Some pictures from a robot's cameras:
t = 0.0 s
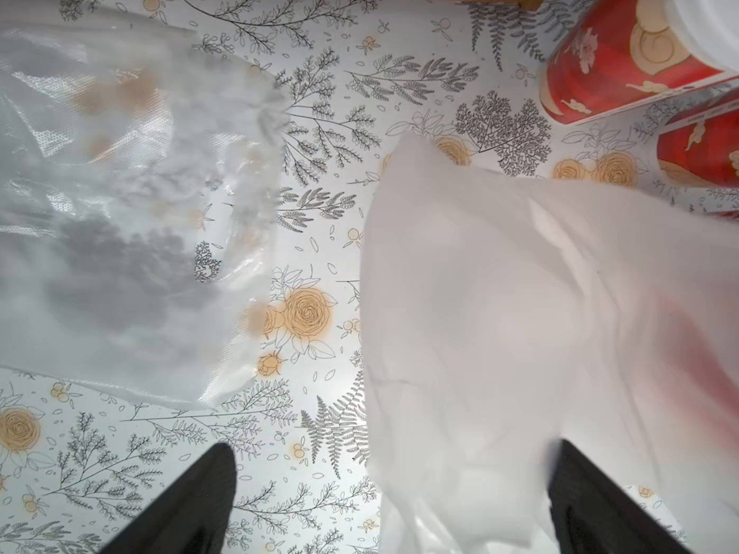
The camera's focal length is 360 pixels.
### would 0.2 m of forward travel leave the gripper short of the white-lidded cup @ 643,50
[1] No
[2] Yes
1

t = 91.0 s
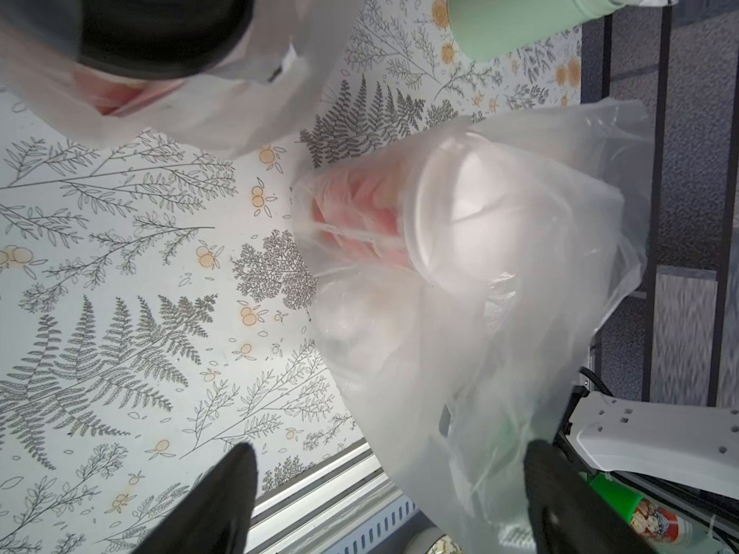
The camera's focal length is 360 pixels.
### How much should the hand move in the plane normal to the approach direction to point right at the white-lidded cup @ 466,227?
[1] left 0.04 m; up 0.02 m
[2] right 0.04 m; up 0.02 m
2

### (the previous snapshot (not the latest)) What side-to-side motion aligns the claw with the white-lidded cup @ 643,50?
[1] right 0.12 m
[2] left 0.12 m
1

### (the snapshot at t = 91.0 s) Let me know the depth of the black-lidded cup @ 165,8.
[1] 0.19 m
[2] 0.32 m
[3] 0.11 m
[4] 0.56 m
3

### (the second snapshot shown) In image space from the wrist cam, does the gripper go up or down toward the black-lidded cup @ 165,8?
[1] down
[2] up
2

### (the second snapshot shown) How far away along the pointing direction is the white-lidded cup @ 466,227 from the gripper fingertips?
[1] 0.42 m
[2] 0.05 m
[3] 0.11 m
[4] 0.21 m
3

